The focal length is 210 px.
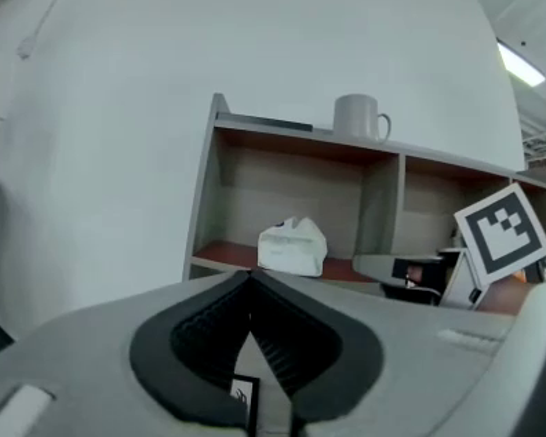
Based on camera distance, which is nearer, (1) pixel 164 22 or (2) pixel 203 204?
(2) pixel 203 204

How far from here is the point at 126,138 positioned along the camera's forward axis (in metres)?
0.415

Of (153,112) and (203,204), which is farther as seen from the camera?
(153,112)

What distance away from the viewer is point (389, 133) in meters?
0.354

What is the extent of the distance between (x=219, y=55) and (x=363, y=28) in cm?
41.0

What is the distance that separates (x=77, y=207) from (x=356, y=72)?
810 mm

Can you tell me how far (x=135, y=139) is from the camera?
41.6cm

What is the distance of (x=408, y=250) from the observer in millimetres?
451

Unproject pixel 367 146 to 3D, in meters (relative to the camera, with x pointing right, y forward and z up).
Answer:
(0.149, 0.296, 0.106)

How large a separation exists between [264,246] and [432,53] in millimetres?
715

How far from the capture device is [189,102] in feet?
1.352

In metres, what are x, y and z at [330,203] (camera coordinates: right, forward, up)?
(0.121, 0.437, 0.030)

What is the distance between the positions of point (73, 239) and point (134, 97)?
42.3 centimetres

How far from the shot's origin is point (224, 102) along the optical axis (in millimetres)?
309

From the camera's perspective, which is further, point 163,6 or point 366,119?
point 163,6

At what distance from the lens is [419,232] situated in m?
0.448

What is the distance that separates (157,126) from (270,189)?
31.0 centimetres

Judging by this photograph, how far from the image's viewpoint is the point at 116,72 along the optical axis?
0.395 m

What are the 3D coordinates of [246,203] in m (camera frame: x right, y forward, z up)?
(-0.056, 0.433, 0.031)

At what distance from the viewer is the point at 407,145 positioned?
1.420 feet

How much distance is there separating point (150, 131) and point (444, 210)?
2.436 feet
